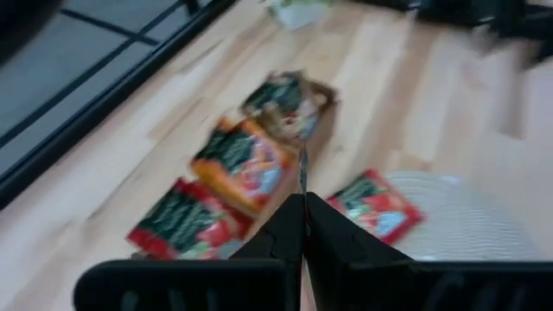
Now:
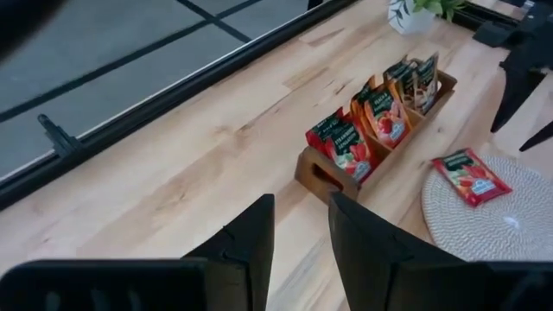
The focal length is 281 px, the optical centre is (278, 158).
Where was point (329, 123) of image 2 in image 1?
[165, 208]
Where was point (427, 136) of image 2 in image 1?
[323, 162]
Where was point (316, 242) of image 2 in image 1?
out of view
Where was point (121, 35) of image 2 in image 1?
[38, 78]
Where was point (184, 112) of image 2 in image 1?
[15, 213]
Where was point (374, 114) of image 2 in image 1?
[229, 171]
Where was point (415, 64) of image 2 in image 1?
[285, 80]
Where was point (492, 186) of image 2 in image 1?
[401, 217]
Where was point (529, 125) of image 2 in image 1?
[442, 113]
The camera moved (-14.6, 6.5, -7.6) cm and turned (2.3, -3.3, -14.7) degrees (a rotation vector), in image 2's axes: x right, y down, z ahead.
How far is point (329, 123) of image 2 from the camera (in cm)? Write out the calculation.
Same point in image 1: (165, 208)
Lens distortion: small
Corrected for the turn = (165, 208) rotated by (-2.3, 3.3, 14.7) degrees = (172, 190)
Parallax in x = 172 − 329 = -157 px
Pixels from centre = 172 − 278 = -106 px
Depth = (focal length × move right − pixels from centre × move ahead) ÷ parallax = (281 × (-14.6) − (-106) × (-7.6)) ÷ (-157) = (-4102.6 − 805.6) ÷ (-157) = -4908.2 ÷ (-157) = 31.3 cm
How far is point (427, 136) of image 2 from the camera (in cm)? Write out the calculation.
Same point in image 1: (323, 162)
Lens distortion: small
Corrected for the turn = (323, 162) rotated by (-2.3, 3.3, 14.7) degrees = (336, 187)
Parallax in x = 336 − 427 = -91 px
Pixels from centre = 336 − 278 = 58 px
Depth = (focal length × move right − pixels from centre × move ahead) ÷ parallax = (281 × (-14.6) − 58 × (-7.6)) ÷ (-91) = (-4102.6 − (-440.8)) ÷ (-91) = -3661.8 ÷ (-91) = 40.2 cm
